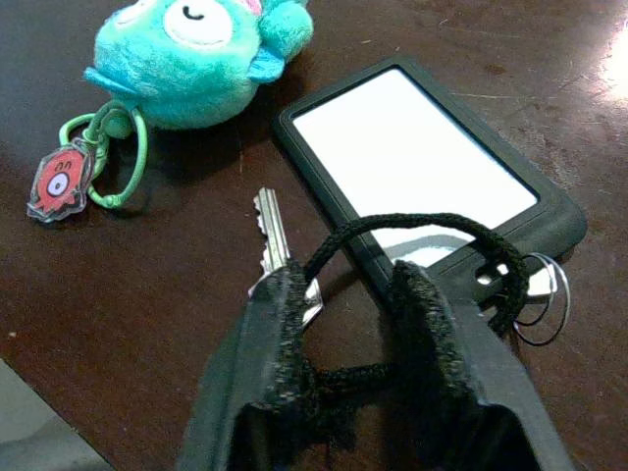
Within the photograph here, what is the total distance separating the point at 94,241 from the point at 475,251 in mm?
133

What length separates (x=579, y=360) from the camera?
0.343ft

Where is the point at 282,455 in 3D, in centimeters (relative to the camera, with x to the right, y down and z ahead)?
(-0.5, 4.1, 7.0)

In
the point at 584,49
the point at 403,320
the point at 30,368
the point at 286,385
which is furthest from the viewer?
the point at 584,49

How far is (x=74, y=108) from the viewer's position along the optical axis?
0.186m

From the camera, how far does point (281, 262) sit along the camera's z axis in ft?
0.418

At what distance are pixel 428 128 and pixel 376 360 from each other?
0.285 feet

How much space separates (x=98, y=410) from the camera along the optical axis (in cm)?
11.3

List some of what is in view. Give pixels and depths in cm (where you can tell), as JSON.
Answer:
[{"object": "black cord", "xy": [412, 221]}, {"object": "key", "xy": [272, 235], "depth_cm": 13.4}]

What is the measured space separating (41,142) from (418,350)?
184 mm

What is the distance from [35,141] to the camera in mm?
177

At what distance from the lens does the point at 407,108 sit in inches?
6.01

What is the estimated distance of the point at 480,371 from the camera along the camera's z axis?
68mm

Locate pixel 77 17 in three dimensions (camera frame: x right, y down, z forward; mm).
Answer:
(-142, -128, 234)

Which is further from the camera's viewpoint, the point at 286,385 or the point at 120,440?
the point at 120,440

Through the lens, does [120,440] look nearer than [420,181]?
Yes

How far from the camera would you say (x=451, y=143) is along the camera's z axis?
0.139 meters

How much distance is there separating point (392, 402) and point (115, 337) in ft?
0.289
